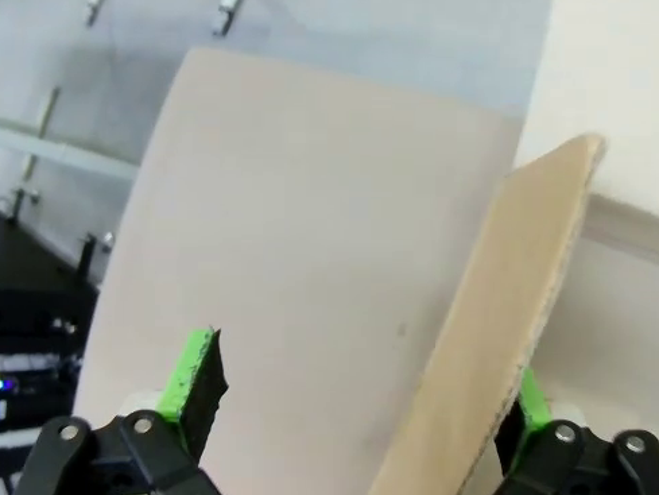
Please tell me whether the surface at x=22, y=50 or the surface at x=480, y=166 is farther from the camera.
surface at x=22, y=50
Given the surface at x=266, y=347 and the surface at x=333, y=19, return the one farther from the camera.
surface at x=333, y=19
The surface at x=480, y=166 and the surface at x=22, y=50: distance in cm? Number only.
250
What depth would a depth sensor at the camera report for the surface at x=223, y=178 in cm? Number only.
44
Which one is more in the foreground, the surface at x=334, y=367 or the surface at x=186, y=406?
surface at x=186, y=406
Could you tell me how far apart the surface at x=223, y=178 and the surface at x=334, y=367 really are in cm? Number only.
20
